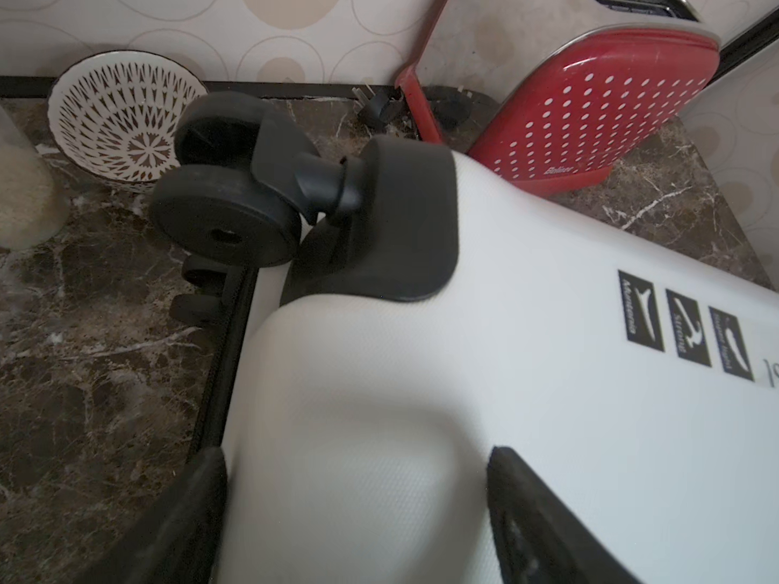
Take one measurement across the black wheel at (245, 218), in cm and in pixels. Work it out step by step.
Real size ≈ 4.8 cm
Opposite edges: (150, 205), (300, 226)
Size in pixels = sqrt((300 - 150)^2 + (226 - 205)^2) = 151 px
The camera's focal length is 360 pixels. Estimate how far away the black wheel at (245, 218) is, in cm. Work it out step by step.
Distance = focal length * real size / size in pixels = 360 * 4.8 / 151 = 11.4 cm
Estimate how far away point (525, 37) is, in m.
0.30
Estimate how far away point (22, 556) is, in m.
0.22
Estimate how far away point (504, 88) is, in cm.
31.8
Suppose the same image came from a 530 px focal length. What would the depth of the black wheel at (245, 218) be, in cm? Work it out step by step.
Distance = focal length * real size / size in pixels = 530 * 4.8 / 151 = 16.8 cm
